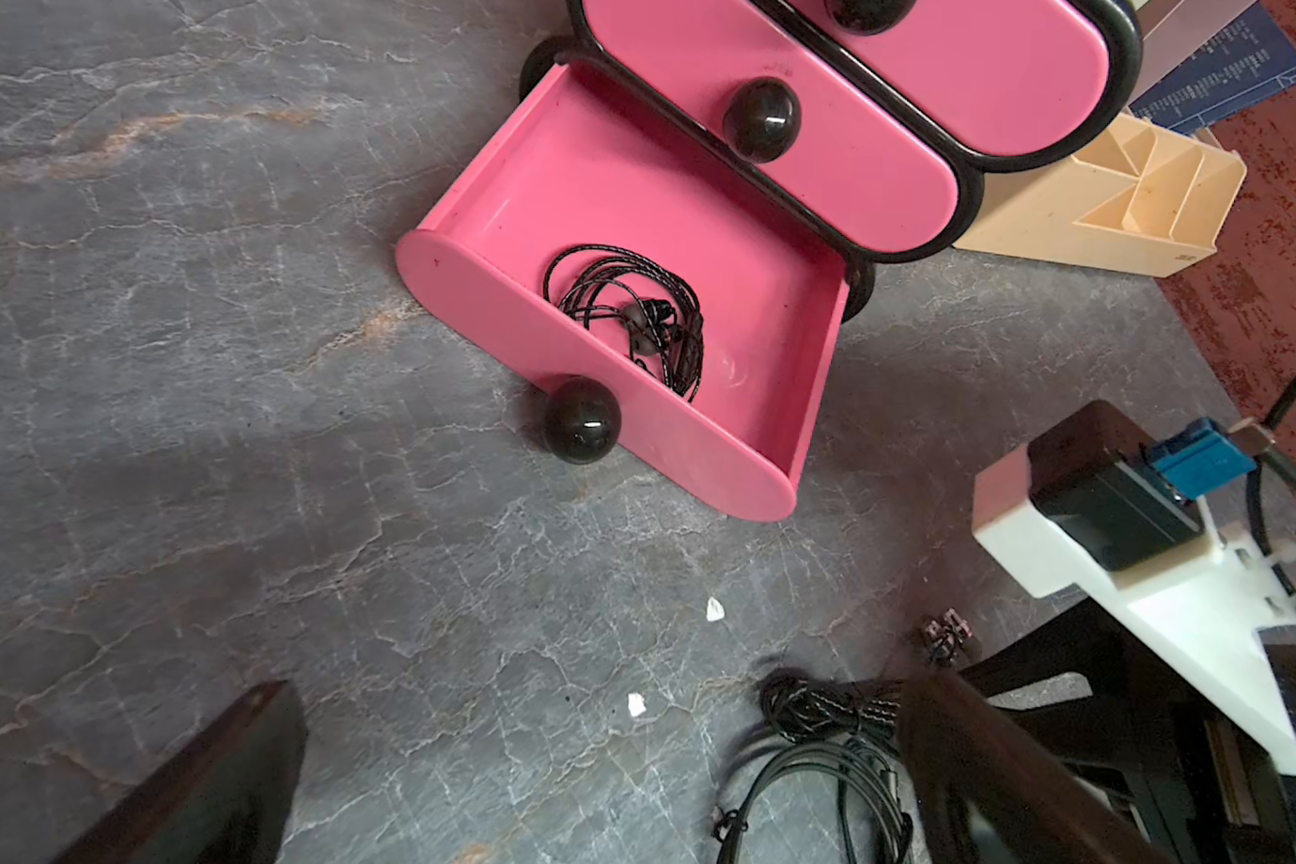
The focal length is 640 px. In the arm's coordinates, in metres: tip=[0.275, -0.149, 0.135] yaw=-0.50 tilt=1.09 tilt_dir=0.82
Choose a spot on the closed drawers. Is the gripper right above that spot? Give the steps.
Closed drawers: at (696, 22)
Spot straight below the gripper: (426, 742)
Gap right in the image ≈ 0.051 m
Gap up in the image ≈ 0.227 m
Image right, in the arm's axes = (cos(yaw), sin(yaw)) = (cos(-0.50), sin(-0.50)) = (0.878, -0.479)
Image up, in the arm's axes = (-sin(yaw), cos(yaw)) = (0.479, 0.878)
Move = gap right × image right + gap up × image up = 0.051 × (0.878, -0.479) + 0.227 × (0.479, 0.878) = (0.154, 0.175) m
New position = tip + move = (0.275, -0.149) + (0.154, 0.175) = (0.429, 0.026) m
Length of the move = √(0.154² + 0.175²) = 0.233 m
Lined up (within 0.02 m)? 0.233 ≥ 0.02, so no
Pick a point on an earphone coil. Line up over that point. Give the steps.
Earphone coil: at (630, 316)
Spot straight below the gripper: (426, 742)
Gap right in the image ≈ 0.064 m
Gap up in the image ≈ 0.154 m
Image right, in the arm's axes = (cos(yaw), sin(yaw)) = (cos(-0.50), sin(-0.50)) = (0.878, -0.479)
Image up, in the arm's axes = (-sin(yaw), cos(yaw)) = (0.479, 0.878)
Move = gap right × image right + gap up × image up = 0.064 × (0.878, -0.479) + 0.154 × (0.479, 0.878) = (0.130, 0.105) m
New position = tip + move = (0.275, -0.149) + (0.130, 0.105) = (0.405, -0.044) m
Length of the move = √(0.130² + 0.105²) = 0.167 m
Already lined up (within 0.02 m)? 0.167 ≥ 0.02, so no
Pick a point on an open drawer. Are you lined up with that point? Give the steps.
Open drawer: at (646, 179)
Spot straight below the gripper: (426, 742)
Gap right in the image ≈ 0.074 m
Gap up in the image ≈ 0.235 m
Image right, in the arm's axes = (cos(yaw), sin(yaw)) = (cos(-0.50), sin(-0.50)) = (0.878, -0.479)
Image up, in the arm's axes = (-sin(yaw), cos(yaw)) = (0.479, 0.878)
Move = gap right × image right + gap up × image up = 0.074 × (0.878, -0.479) + 0.235 × (0.479, 0.878) = (0.178, 0.171) m
New position = tip + move = (0.275, -0.149) + (0.178, 0.171) = (0.453, 0.022) m
Length of the move = √(0.178² + 0.171²) = 0.247 m
Lined up (within 0.02 m)? 0.247 ≥ 0.02, so no
